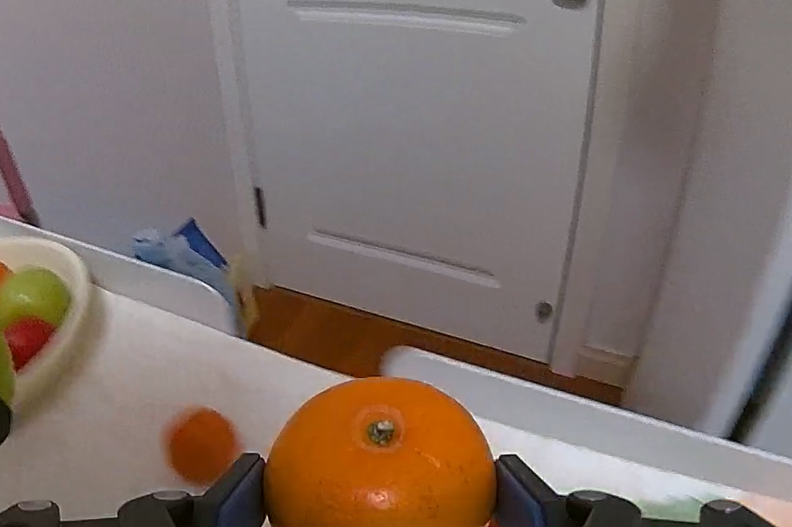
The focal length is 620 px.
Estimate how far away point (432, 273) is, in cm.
140.8
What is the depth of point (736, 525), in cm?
7.8
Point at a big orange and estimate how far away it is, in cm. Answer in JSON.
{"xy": [377, 474], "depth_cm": 11.8}
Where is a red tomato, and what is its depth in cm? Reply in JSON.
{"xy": [27, 336], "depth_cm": 31.6}
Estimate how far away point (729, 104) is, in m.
0.536
